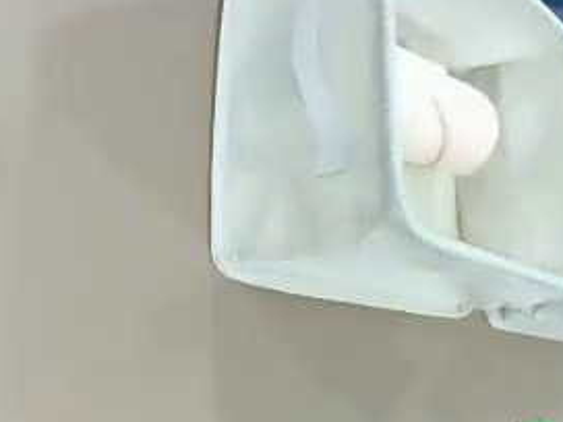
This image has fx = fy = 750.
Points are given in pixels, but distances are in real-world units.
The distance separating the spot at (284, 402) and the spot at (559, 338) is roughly 41.4 cm.
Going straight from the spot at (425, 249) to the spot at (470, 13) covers 23.7 cm.
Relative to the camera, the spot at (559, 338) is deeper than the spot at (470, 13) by 21.1 cm.
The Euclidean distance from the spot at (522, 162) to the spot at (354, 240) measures 27.7 cm.
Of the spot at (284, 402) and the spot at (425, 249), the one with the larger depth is the spot at (284, 402).
